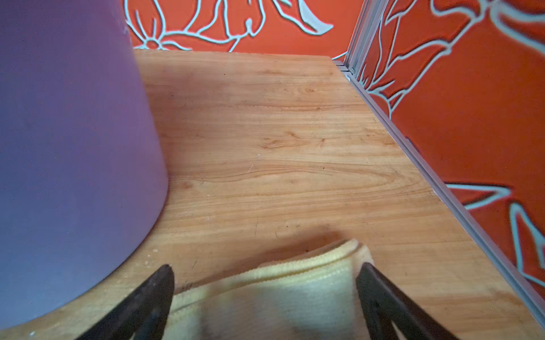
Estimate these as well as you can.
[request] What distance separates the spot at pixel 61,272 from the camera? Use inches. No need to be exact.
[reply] 4 in
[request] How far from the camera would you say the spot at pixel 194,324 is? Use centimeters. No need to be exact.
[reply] 11 cm
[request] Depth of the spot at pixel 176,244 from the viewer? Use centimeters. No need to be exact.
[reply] 15 cm
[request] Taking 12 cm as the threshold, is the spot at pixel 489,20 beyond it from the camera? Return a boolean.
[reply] True
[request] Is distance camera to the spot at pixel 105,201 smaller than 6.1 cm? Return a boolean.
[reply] False
